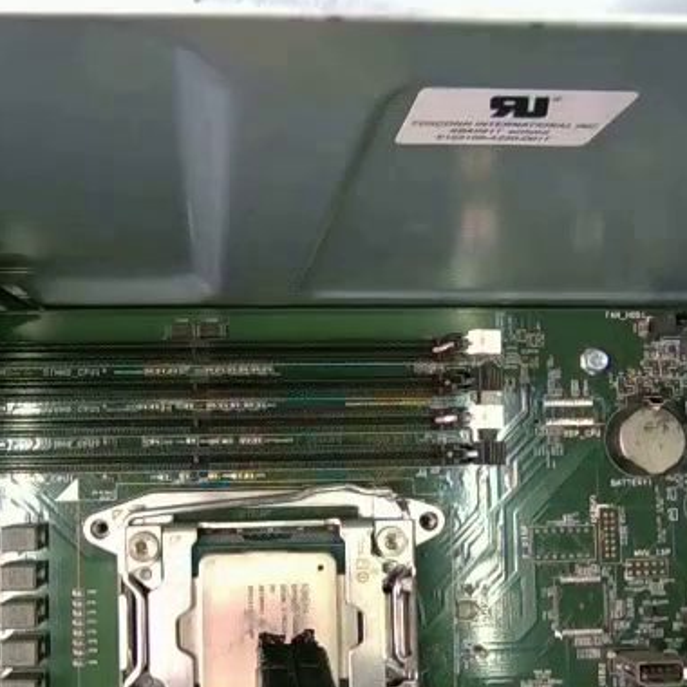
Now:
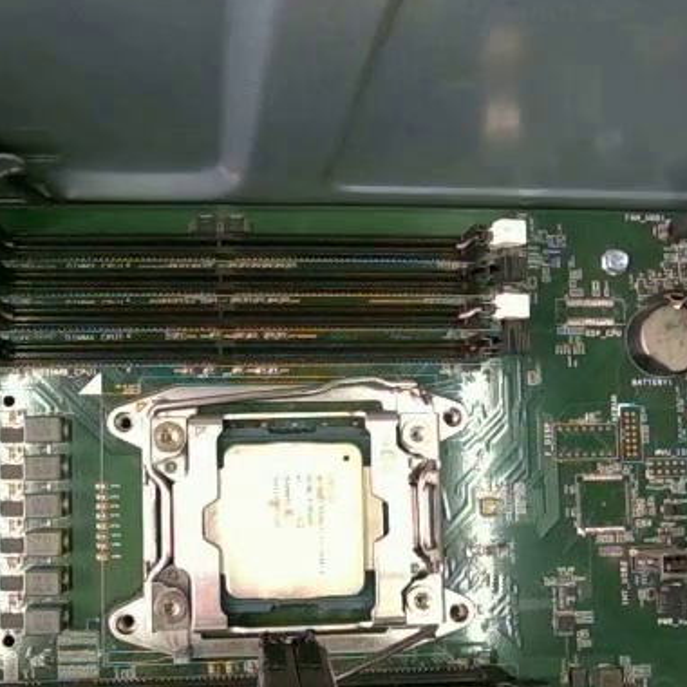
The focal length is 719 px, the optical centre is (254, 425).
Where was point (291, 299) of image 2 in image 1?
[268, 404]
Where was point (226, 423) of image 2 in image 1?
[201, 531]
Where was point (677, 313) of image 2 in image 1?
[656, 414]
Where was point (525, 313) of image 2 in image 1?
[501, 424]
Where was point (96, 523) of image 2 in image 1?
[73, 629]
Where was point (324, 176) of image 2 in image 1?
[300, 283]
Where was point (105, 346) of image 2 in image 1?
[82, 454]
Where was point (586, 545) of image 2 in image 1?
[564, 647]
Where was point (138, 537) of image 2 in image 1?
[114, 644]
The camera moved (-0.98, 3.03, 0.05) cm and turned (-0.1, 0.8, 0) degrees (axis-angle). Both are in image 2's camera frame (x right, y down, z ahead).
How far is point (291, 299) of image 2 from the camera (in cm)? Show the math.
Same point in image 1: (268, 404)
Lens distortion: small
With the camera's turn undone = (268, 404) rotated by (0.1, -0.8, 0) degrees = (258, 403)
Shift in y = 403 - 299 = 104 px
Pixels from centre = 403 - 425 = -22 px
Depth = (focal length · move down - pixels from centre · move ahead) / shift = (719 · 3.03 - (-22) · 0.05) / 104 = (2178.57 - (-1.1)) / 104 = 2179.67 / 104 = 21.0 cm
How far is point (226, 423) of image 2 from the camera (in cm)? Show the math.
Same point in image 1: (201, 531)
Lens distortion: small
With the camera's turn undone = (201, 531) rotated by (0.1, -0.8, 0) degrees = (191, 530)
Shift in y = 530 - 423 = 107 px
Pixels from centre = 530 - 425 = 105 px
Depth = (focal length · move down - pixels from centre · move ahead) / shift = (719 · 3.03 - 105 · 0.05) / 107 = (2178.57 - 5.25) / 107 = 2173.32 / 107 = 20.3 cm
